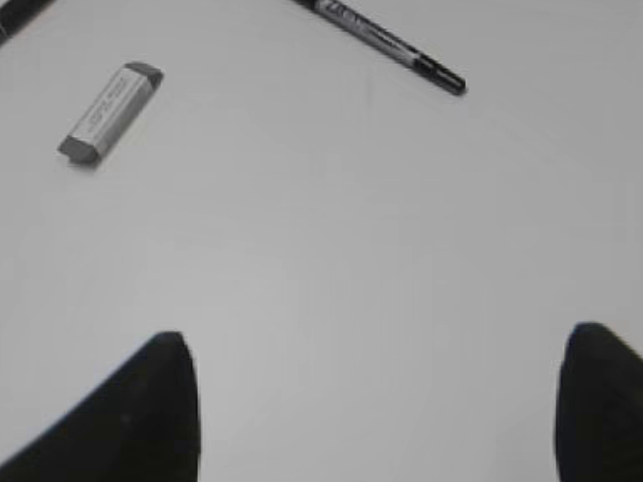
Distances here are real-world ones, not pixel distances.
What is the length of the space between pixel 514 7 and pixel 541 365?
0.639 ft

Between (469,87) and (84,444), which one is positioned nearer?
(84,444)

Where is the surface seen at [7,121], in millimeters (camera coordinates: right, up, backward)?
(-152, 58, -416)

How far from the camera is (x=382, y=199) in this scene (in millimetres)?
381

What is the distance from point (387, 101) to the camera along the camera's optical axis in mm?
405

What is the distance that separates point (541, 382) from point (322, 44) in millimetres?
203

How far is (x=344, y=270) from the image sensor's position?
0.367 meters

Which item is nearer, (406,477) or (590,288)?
(406,477)

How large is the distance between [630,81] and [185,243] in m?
0.231

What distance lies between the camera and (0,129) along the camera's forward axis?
1.356 ft

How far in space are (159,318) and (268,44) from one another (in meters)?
0.154

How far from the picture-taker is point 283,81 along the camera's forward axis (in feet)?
1.361

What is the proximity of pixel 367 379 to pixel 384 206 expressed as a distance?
8.2 cm

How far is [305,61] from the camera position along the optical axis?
0.420 metres

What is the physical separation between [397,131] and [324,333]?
0.109 metres

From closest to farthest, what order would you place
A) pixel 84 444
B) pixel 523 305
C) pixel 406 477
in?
1. pixel 84 444
2. pixel 406 477
3. pixel 523 305

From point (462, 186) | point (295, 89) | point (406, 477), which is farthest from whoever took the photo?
point (295, 89)

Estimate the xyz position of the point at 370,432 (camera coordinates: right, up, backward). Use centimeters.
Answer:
(2.0, -7.8, -33.5)

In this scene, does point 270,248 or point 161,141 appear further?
point 161,141

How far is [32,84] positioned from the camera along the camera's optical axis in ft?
1.392

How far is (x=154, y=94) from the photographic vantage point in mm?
417

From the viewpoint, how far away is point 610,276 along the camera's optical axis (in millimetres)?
355

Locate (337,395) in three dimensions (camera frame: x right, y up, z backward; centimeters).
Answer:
(0.7, -6.4, -34.2)
